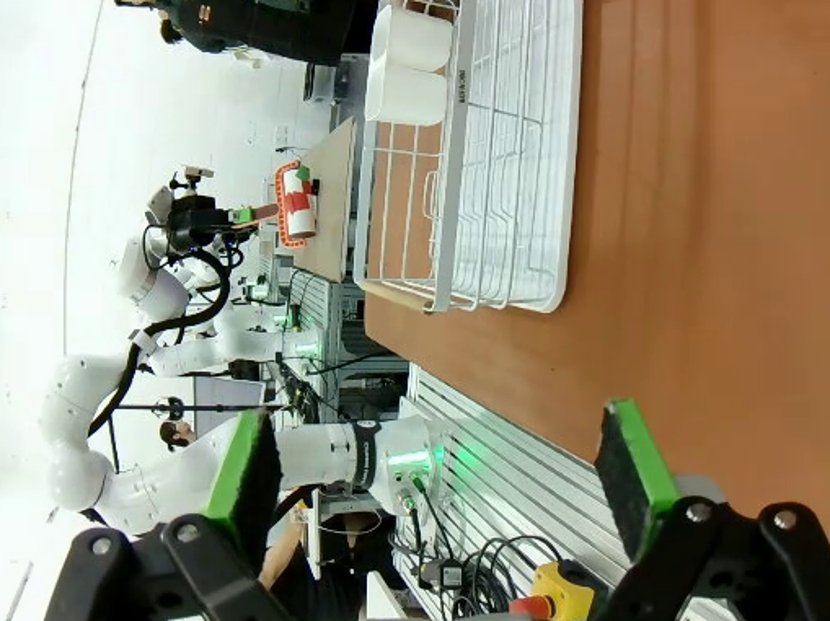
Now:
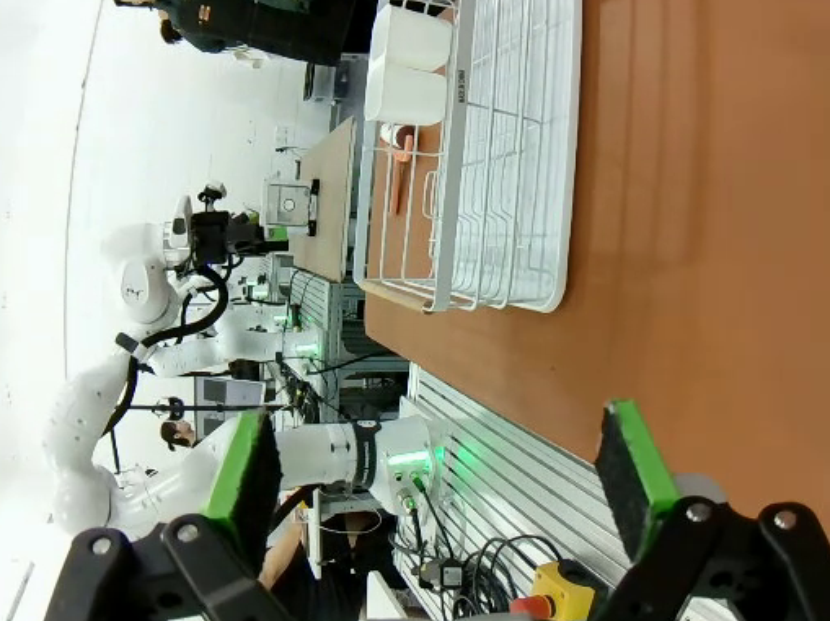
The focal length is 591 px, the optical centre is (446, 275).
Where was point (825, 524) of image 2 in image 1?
[825, 524]
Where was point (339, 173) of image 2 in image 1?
[339, 173]
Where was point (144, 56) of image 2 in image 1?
[144, 56]
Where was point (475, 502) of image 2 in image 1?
[475, 503]
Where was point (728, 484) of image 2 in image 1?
[727, 484]
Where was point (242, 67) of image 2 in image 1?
[242, 67]
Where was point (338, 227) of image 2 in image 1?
[338, 227]
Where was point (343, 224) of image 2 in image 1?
[343, 224]
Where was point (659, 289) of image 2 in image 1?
[659, 289]
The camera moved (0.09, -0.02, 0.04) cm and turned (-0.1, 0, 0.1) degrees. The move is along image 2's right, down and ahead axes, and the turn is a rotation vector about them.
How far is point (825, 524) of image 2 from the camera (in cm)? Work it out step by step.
Match in image 1: (825, 524)
Lens distortion: too large to triangulate
Depth ≈ 29.5 cm
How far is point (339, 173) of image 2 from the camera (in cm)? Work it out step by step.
Match in image 1: (339, 173)
Lens distortion: small
Without the rotation = (339, 173) rotated by (0.1, 0, -0.1) degrees = (339, 172)
Disparity in y = 172 − 173 = -1 px, too small to triangulate
Depth ≈ 225.6 cm
